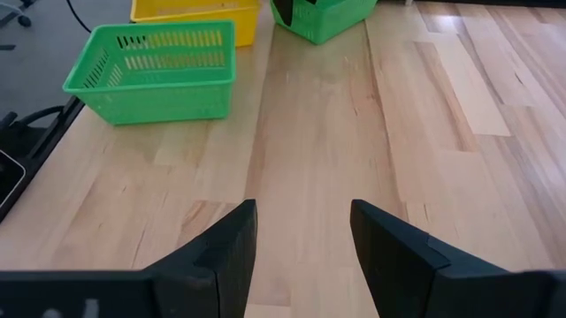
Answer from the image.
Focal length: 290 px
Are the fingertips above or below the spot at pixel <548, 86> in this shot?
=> below
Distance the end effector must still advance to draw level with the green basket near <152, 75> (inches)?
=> 10.4 inches
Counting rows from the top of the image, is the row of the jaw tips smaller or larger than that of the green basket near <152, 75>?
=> larger
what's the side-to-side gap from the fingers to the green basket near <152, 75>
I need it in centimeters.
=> left by 16.6 centimeters
